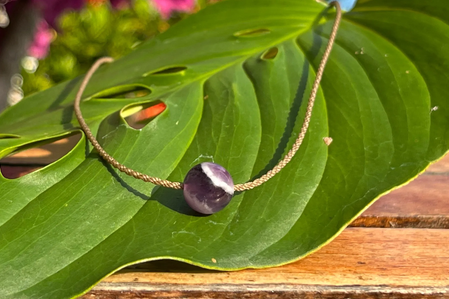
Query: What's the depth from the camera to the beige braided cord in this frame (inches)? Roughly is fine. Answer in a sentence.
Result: The estimated depth of the beige braided cord from the camera is 8 inches.
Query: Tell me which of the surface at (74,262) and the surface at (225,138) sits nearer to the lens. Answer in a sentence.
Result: Looking at the surface at (74,262) and the surface at (225,138), what sits nearer the lens is the surface at (74,262).
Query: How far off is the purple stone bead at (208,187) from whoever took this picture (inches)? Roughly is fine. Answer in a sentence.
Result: The purple stone bead at (208,187) has a depth from the camera of 8 inches.
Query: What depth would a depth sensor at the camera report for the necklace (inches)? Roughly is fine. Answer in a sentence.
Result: The necklace appears at a camera distance of 8 inches.
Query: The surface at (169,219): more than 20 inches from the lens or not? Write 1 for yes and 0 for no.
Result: 0
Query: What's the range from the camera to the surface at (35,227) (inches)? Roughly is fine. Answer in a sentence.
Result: From the lens, the surface at (35,227) is about 8 inches away.
